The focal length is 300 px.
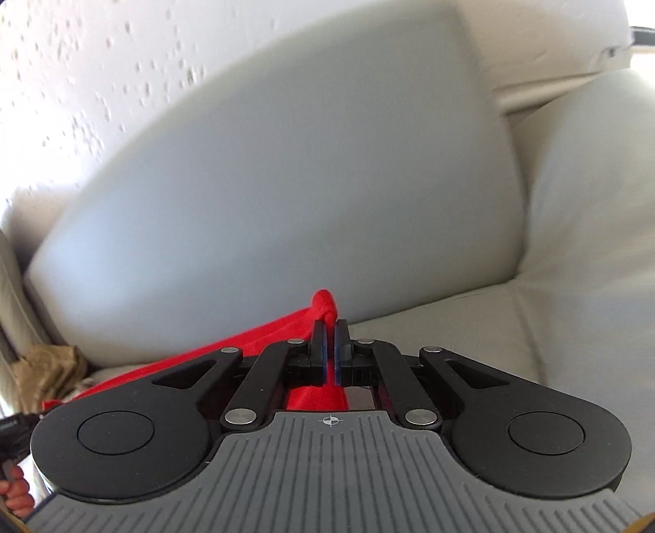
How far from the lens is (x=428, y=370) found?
3.22 inches

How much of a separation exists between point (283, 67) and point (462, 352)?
0.838 feet

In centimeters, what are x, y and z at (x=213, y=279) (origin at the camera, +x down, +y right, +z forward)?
(2.0, -12.8, 30.3)

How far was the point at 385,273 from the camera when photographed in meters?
0.267

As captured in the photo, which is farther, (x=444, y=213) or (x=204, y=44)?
(x=204, y=44)

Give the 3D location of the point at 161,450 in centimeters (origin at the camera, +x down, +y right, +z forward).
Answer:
(3.6, -3.3, 4.2)

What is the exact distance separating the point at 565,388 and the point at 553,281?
0.271ft

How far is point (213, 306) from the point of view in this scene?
32.1cm

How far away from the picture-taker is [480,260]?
9.68 inches

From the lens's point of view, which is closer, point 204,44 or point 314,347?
point 314,347

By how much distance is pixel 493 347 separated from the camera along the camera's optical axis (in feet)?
0.642

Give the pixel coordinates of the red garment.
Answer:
[262, 336]

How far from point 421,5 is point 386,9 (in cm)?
2.8

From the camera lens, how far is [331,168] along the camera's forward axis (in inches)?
9.26

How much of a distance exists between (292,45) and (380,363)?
0.755 feet

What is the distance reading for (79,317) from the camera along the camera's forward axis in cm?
41.3

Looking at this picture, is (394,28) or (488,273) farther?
(488,273)

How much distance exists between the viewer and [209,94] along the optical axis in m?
0.221
